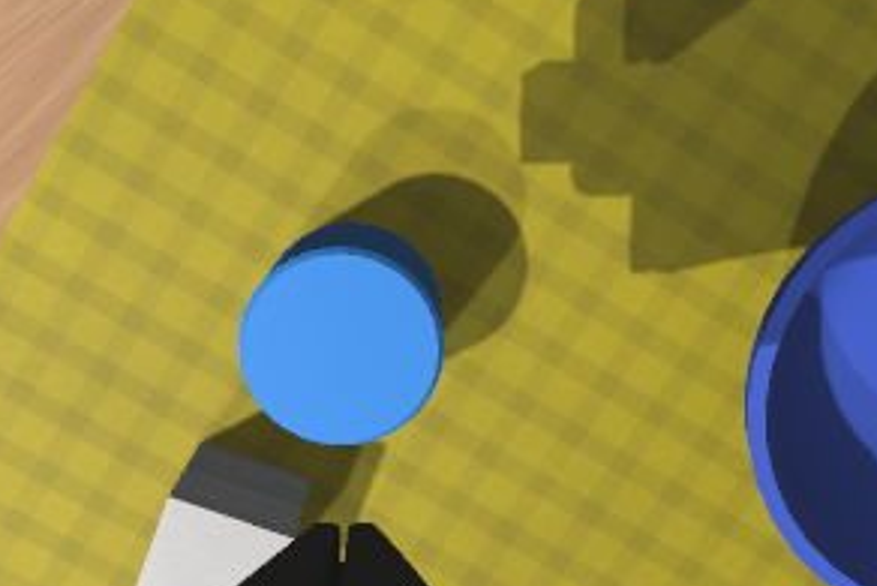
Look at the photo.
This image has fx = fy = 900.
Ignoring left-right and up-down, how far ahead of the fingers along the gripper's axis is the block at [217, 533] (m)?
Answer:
0.047
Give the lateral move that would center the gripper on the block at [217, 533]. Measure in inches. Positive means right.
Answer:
-1.0
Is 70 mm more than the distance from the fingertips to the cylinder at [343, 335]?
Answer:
Yes.
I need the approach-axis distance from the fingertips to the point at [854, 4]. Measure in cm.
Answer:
7.2
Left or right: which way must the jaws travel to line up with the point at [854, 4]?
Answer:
right
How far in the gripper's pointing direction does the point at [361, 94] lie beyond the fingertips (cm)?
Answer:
7.1
